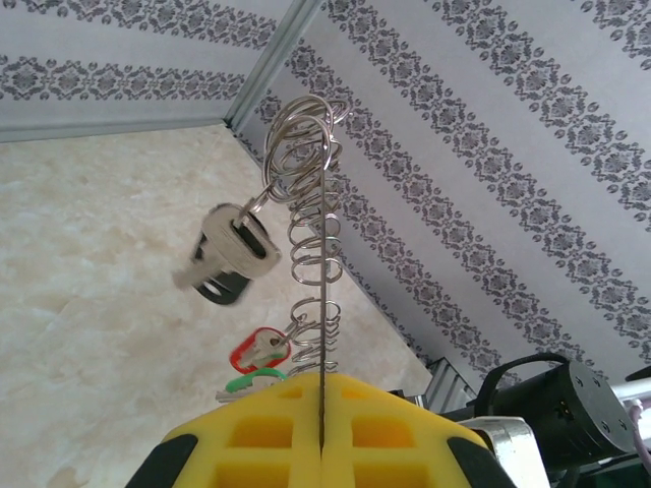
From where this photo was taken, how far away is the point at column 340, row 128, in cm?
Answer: Roughly 84.4 centimetres from the viewpoint.
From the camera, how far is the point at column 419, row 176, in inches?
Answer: Around 30.9 inches.
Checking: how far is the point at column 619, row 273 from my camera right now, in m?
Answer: Somewhere near 0.658 metres.
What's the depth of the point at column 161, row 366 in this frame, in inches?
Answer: About 19.5 inches from the camera.
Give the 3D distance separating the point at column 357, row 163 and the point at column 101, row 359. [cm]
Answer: 59.6 centimetres
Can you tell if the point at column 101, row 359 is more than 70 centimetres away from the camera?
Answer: no
